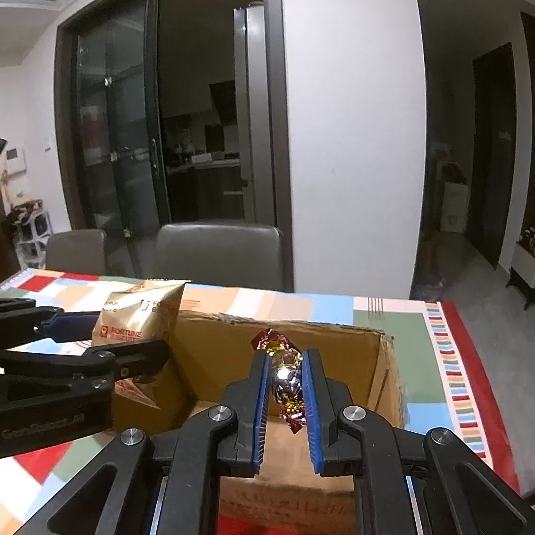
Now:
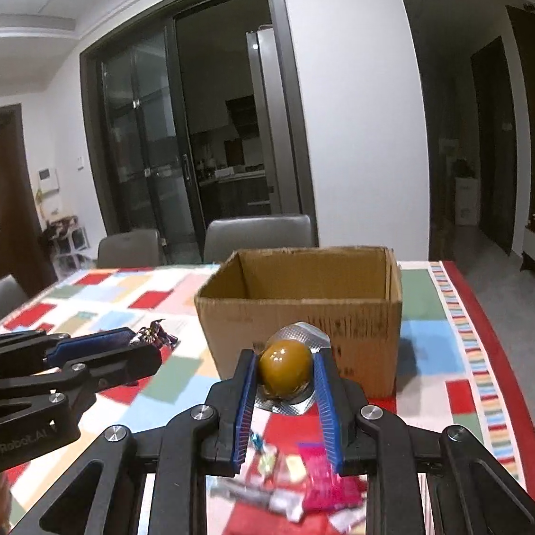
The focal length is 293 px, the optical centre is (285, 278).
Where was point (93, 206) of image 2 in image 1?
[58, 190]
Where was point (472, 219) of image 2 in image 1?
[459, 226]
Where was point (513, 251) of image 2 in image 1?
[501, 266]
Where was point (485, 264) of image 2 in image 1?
[470, 277]
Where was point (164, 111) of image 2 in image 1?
[138, 91]
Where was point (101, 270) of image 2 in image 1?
[47, 272]
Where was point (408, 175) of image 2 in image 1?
[400, 181]
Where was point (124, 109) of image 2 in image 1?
[97, 86]
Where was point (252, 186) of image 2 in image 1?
[230, 175]
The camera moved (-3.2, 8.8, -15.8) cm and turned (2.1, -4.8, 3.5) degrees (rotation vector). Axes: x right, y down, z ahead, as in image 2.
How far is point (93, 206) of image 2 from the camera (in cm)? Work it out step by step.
Same point in image 1: (58, 190)
Lens distortion: too large to triangulate
Estimated depth ≈ 180.9 cm
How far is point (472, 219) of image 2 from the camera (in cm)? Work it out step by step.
Same point in image 1: (459, 226)
Lens distortion: too large to triangulate
Estimated depth ≈ 295.5 cm
